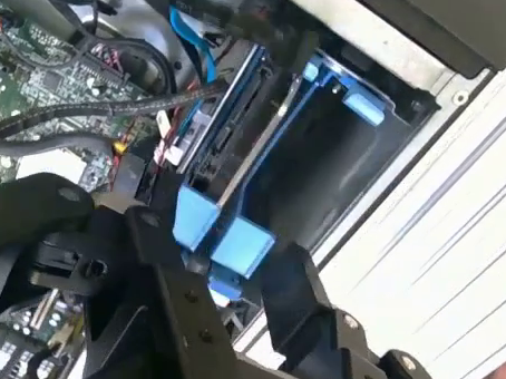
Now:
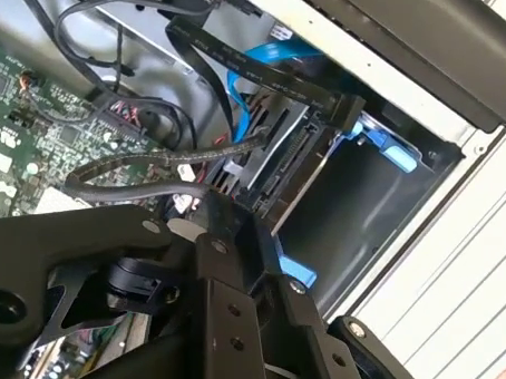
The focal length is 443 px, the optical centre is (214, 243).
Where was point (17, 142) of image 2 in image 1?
[1, 87]
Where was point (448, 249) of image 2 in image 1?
[467, 212]
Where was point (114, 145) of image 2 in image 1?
[95, 92]
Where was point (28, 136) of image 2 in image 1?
[12, 82]
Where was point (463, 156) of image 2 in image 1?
[438, 107]
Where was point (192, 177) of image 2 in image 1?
[166, 128]
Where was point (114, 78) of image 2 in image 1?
[92, 18]
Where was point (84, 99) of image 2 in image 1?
[65, 42]
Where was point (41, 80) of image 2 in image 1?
[18, 21]
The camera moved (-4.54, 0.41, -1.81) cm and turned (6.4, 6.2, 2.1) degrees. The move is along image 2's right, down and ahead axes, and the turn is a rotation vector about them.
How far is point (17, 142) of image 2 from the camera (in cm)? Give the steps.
Same point in image 1: (1, 87)
Lens distortion: small
Corrected for the turn = (1, 87) rotated by (-6.4, -6.2, -2.1) degrees = (-58, 142)
Disparity in x = -58 − 17 = -75 px
Pixels from centre = -58 − 214 = -272 px
Depth = (focal length × move right − pixels from centre × move ahead) / disparity = (443 × (-4.54) − (-272) × (-1.81)) / (-75) = (-2011.22 − 492.32) / (-75) = -2503.54 / (-75) = 33.4 cm
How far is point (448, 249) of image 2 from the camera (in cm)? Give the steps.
Same point in image 1: (467, 212)
Lens distortion: small
Corrected for the turn = (467, 212) rotated by (-6.4, -6.2, -2.1) degrees = (406, 254)
Disparity in x = 406 − 448 = -42 px
Pixels from centre = 406 − 214 = 192 px
Depth = (focal length × move right − pixels from centre × move ahead) / disparity = (443 × (-4.54) − 192 × (-1.81)) / (-42) = (-2011.22 − (-347.52)) / (-42) = -1663.7 / (-42) = 39.6 cm
